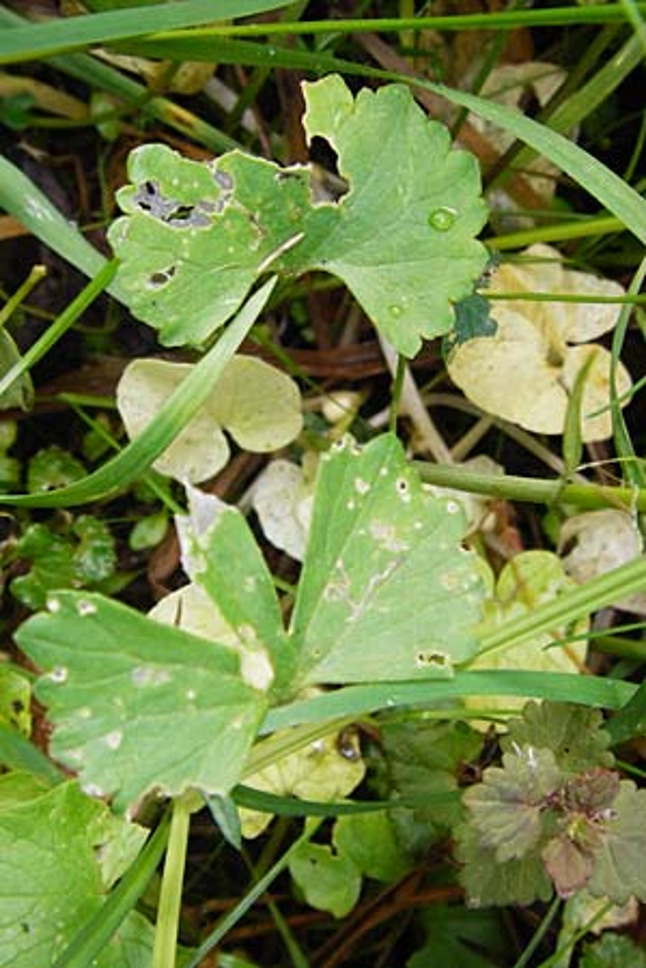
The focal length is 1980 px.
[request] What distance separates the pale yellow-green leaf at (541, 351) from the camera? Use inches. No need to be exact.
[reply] Around 10 inches
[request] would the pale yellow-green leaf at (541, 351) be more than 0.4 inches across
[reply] Yes
